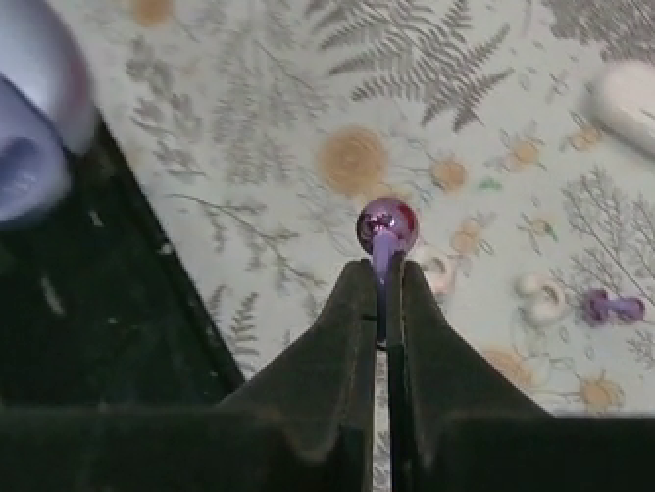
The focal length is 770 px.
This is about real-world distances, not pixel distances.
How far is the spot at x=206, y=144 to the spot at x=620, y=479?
44.8 centimetres.
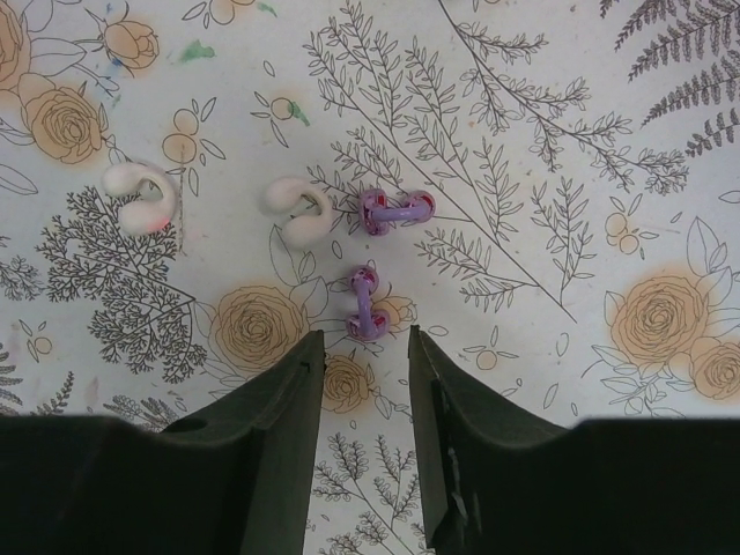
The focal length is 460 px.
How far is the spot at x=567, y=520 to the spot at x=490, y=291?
15.7 centimetres.
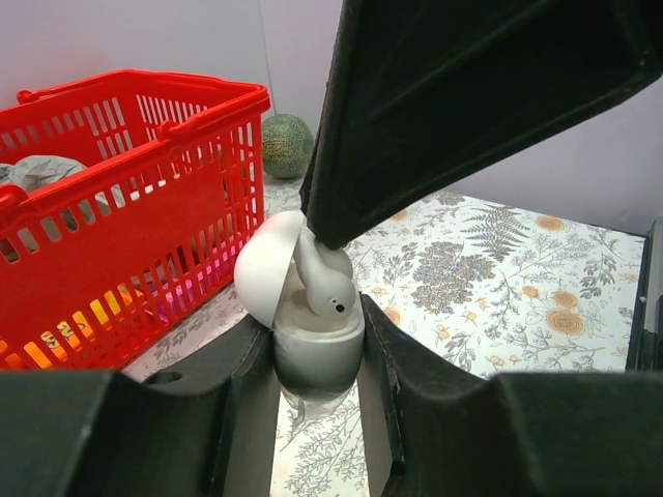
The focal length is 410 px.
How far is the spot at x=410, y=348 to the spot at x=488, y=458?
6.1 centimetres.
